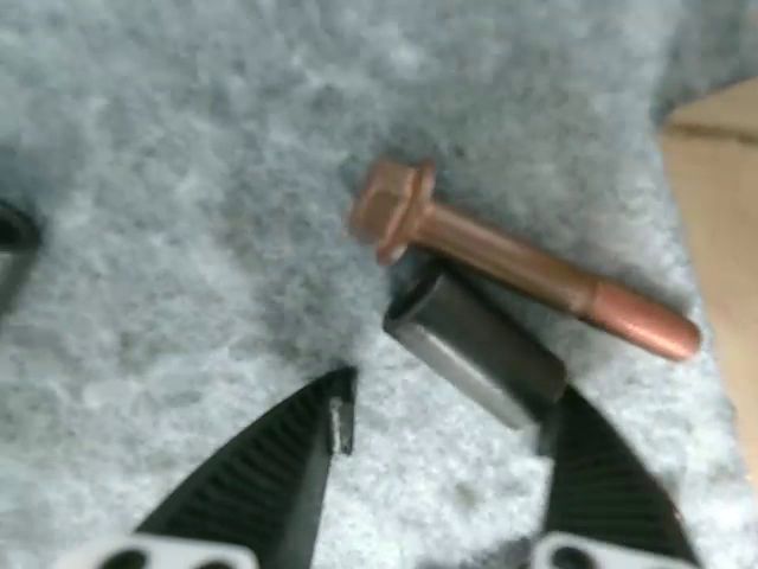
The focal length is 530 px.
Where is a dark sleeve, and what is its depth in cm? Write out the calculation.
Location: (474, 344)
Edges: (404, 288), (554, 409)
Span in pixels = sqrt((554 - 404)**2 + (409 - 288)**2) = 193 px
Actual span ~ 3.6 cm
Distance from the camera = focal length * actual span / span in pixels = 530 * 3.6 / 193 = 9.9 cm
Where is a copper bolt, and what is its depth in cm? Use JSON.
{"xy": [521, 267], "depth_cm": 9.2}
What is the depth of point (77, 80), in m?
0.086
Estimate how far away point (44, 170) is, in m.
0.092
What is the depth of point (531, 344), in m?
0.100
